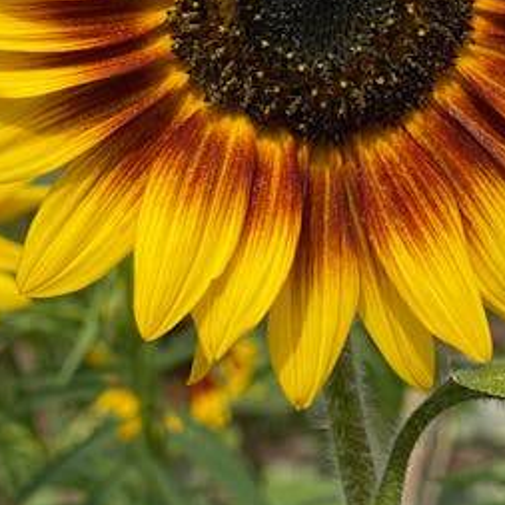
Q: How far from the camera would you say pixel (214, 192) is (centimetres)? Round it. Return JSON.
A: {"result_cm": 46}
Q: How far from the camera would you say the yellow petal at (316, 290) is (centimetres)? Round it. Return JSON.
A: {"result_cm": 45}
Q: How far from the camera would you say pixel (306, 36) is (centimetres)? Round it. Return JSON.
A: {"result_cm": 48}
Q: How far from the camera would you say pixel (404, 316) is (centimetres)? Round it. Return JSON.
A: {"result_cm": 45}
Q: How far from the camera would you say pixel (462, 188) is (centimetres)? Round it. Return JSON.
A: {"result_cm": 46}
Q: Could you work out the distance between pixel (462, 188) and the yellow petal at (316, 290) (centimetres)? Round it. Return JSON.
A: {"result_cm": 3}
